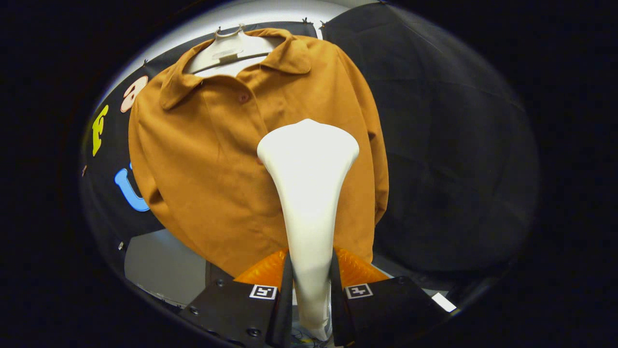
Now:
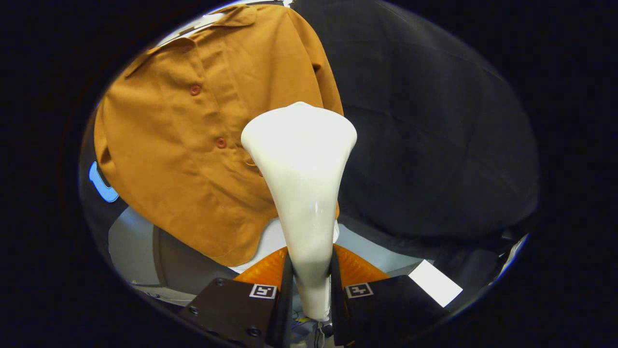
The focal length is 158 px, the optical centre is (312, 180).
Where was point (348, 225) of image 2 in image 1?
[376, 262]
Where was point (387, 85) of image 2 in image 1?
[425, 135]
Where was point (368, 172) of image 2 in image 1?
[403, 215]
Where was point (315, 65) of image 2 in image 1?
[370, 136]
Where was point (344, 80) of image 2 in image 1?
[386, 128]
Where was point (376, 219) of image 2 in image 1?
[404, 258]
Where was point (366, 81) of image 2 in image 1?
[406, 131]
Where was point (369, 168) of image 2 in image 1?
[404, 212]
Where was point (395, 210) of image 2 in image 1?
[422, 251]
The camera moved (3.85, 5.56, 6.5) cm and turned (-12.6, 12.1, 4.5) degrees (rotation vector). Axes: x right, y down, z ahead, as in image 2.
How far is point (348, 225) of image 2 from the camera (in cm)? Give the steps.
In image 1: (376, 262)
Lens distortion: too large to triangulate
Depth by eye: about 96.0 cm
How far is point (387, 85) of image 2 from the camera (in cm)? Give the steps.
In image 1: (425, 135)
Lens distortion: too large to triangulate
Depth by eye: about 40.4 cm
